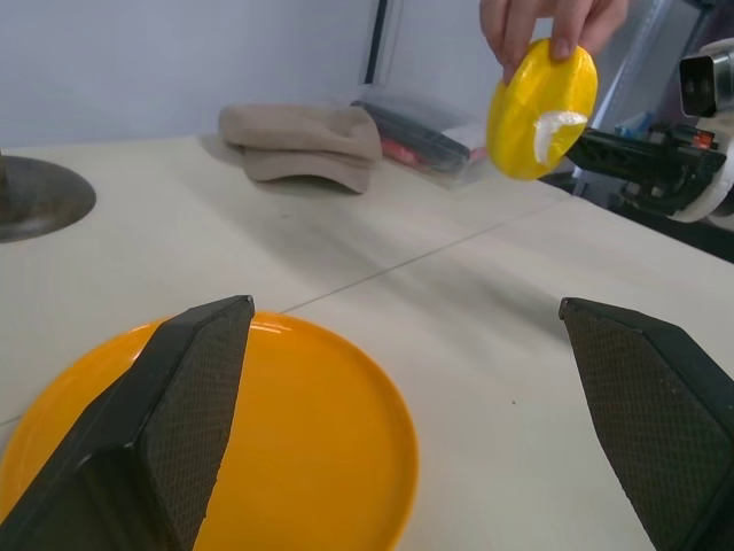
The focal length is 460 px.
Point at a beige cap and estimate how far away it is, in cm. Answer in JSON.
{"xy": [289, 140], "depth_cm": 55.2}
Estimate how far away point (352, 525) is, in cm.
21.6
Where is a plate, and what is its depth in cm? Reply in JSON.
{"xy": [319, 470], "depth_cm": 24.1}
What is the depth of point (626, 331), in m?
0.077
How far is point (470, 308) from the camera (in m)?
0.407
